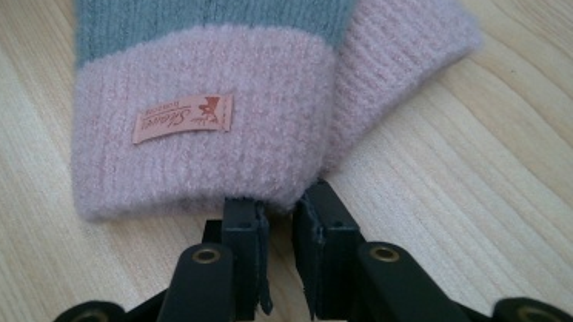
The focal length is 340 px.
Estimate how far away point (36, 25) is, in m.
0.132
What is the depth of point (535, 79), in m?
0.125
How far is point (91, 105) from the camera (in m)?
0.091
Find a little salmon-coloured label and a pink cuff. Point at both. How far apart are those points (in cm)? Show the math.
Little salmon-coloured label: pixel (184, 117), depth ~ 8.9 cm
Pink cuff: pixel (204, 147), depth ~ 8.0 cm
Gap in the image plane ~ 1.1 cm
Depth gap = 8.9 - 8.0 = 0.9 cm
Distance = sqrt(gap in the image plane**2 + depth gap**2) = sqrt(1.1**2 + 0.9**2) = 1.4 cm
